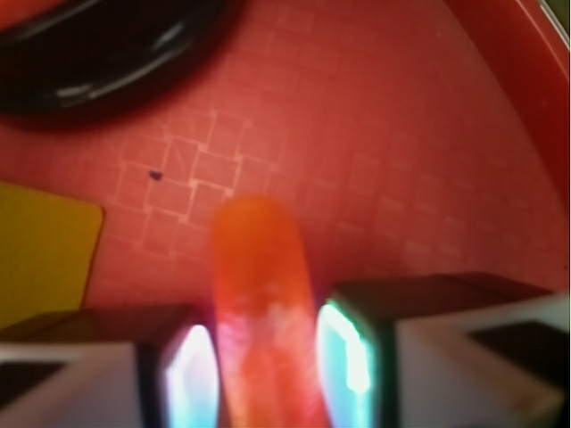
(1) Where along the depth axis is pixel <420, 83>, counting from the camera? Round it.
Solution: around 0.07 metres
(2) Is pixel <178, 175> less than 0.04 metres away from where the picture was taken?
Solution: no
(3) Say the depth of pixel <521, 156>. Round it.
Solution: around 0.08 metres
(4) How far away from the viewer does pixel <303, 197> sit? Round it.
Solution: around 0.07 metres
